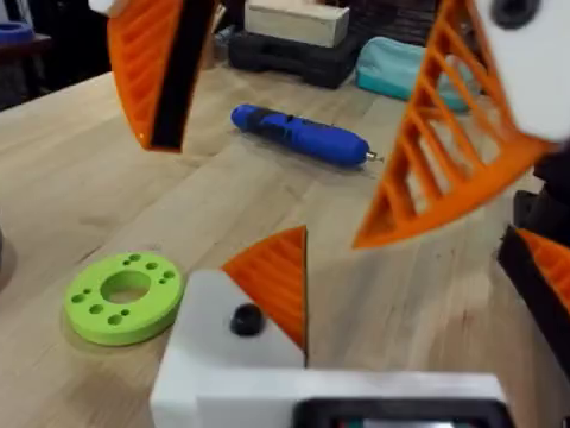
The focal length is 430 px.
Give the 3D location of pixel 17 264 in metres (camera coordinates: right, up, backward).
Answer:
(-0.242, -0.046, -0.402)

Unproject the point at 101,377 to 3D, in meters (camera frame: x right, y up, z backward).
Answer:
(-0.131, -0.117, -0.314)

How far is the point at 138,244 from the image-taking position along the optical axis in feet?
1.432

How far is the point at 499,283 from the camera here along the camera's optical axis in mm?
428

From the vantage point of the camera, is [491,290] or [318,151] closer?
[491,290]

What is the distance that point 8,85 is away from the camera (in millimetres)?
1816

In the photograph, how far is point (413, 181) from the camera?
1.907 ft

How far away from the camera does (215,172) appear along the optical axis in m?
0.561

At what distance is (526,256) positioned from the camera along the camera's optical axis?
0.193 m

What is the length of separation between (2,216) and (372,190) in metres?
0.416

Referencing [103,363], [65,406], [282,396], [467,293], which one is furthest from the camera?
[467,293]

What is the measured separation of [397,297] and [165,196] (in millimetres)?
283

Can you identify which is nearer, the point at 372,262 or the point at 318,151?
the point at 372,262

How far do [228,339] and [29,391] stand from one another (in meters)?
0.272

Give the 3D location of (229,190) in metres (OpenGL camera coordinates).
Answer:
(-0.067, 0.028, -0.529)

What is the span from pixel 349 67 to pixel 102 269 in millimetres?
716

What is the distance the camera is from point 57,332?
344mm

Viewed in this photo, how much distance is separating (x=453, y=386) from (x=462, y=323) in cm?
33.0

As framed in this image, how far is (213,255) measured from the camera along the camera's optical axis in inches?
16.98

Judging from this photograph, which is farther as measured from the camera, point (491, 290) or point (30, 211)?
point (30, 211)

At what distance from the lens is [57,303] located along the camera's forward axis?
36.7 cm

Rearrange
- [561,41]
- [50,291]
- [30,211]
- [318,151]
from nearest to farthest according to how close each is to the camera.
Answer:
1. [561,41]
2. [50,291]
3. [30,211]
4. [318,151]

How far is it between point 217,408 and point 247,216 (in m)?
0.403
